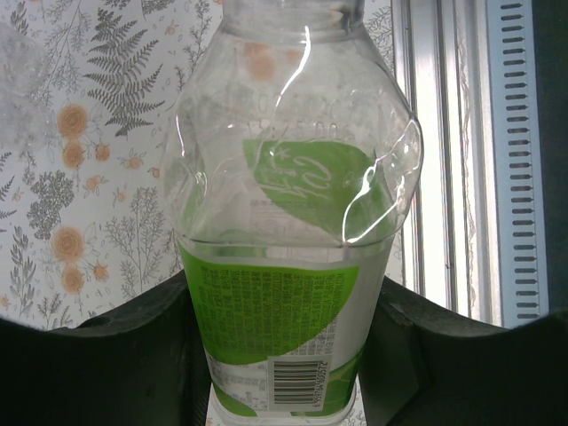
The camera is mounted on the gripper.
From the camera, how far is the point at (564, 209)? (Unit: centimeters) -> Around 32.3 centimeters
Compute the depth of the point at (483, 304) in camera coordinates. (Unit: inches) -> Around 13.1 inches
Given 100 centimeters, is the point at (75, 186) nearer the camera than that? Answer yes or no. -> Yes
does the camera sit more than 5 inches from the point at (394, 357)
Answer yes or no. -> No
